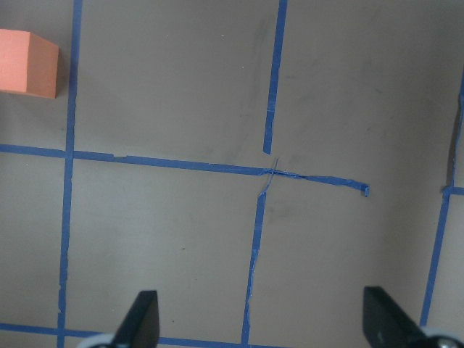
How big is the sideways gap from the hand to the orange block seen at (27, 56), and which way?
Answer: left 22.9cm
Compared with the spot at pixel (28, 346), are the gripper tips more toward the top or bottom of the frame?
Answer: top
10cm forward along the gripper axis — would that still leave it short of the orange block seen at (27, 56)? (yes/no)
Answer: yes
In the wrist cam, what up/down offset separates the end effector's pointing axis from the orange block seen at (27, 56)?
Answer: up 16.1cm
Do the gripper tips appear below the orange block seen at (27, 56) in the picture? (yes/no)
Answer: yes
